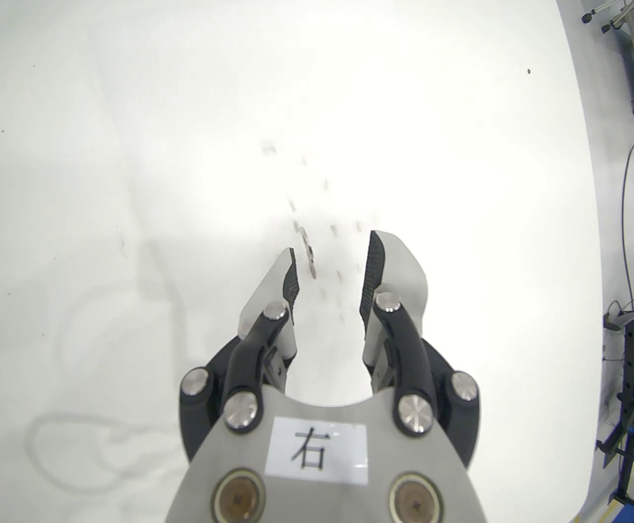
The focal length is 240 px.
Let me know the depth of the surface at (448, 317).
Roughly 17.9 cm from the viewpoint.
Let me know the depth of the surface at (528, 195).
Roughly 19.8 cm from the viewpoint.
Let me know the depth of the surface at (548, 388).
Roughly 21.1 cm from the viewpoint.
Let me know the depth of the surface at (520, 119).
Roughly 19.5 cm from the viewpoint.
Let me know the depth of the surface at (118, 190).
Roughly 12.7 cm from the viewpoint.
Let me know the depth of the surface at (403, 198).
Roughly 16.8 cm from the viewpoint.
